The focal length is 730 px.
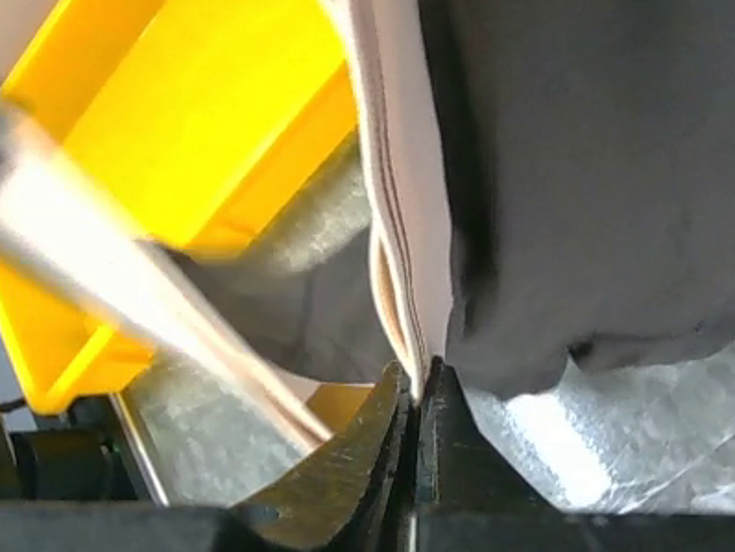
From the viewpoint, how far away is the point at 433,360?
0.133m

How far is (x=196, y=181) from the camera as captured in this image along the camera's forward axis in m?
0.536

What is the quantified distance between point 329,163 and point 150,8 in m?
0.223

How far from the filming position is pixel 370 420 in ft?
0.354

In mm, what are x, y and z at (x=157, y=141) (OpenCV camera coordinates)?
(-155, -101, 565)

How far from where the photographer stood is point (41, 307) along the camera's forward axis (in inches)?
22.03

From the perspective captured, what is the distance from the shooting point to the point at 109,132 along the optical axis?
597 millimetres

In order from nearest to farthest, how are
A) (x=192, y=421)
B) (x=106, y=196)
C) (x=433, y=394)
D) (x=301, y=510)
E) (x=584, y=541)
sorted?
1. (x=584, y=541)
2. (x=301, y=510)
3. (x=433, y=394)
4. (x=192, y=421)
5. (x=106, y=196)

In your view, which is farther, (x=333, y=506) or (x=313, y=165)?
(x=313, y=165)

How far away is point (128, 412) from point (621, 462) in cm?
35.7

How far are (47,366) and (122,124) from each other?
195mm

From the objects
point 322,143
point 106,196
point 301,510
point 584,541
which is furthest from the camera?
point 106,196

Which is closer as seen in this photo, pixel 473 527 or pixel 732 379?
pixel 473 527

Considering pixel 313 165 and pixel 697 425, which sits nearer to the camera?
pixel 697 425

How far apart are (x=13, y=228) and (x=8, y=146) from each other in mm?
20

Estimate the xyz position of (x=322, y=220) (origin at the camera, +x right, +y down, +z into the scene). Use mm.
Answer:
(-28, -35, 468)

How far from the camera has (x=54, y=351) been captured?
535 millimetres

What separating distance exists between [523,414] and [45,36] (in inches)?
17.55

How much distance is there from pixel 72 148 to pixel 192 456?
0.283 metres

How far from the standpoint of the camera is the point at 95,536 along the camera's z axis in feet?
0.114

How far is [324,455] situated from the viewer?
0.095m

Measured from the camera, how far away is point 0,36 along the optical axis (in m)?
0.582

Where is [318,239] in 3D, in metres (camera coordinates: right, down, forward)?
(-0.030, -0.023, 0.468)
